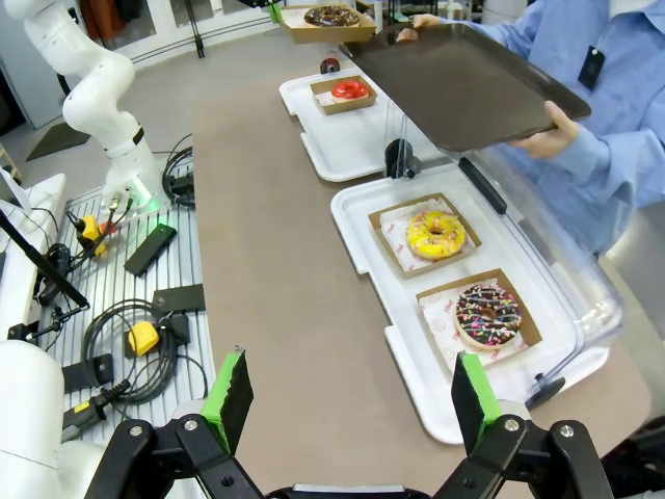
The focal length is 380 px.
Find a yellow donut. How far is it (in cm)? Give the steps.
Location: (434, 233)
Opposite edges: (406, 235), (464, 235)
Size in pixels = 464 - 406 = 58 px
Real size ≈ 9.4 cm
Depth = focal length * real size / size in pixels = 380 * 9.4 / 58 = 61.6 cm
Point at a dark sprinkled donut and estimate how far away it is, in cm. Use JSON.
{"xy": [326, 16], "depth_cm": 56.0}
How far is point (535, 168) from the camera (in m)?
0.640
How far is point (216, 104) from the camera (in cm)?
96.1
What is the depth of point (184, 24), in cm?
335.6
